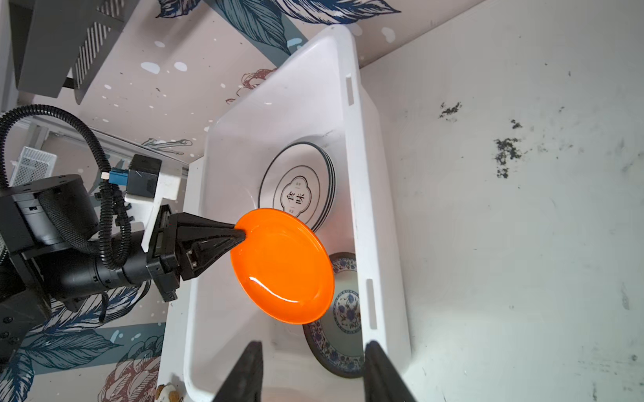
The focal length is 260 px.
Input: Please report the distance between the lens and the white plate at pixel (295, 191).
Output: ~0.495 m
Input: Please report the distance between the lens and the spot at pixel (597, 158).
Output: ~0.271 m
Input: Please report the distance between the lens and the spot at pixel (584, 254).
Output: ~0.261 m
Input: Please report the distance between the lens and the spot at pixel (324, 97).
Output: ~0.434 m
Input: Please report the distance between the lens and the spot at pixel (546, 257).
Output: ~0.277 m
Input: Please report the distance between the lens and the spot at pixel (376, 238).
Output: ~0.239 m
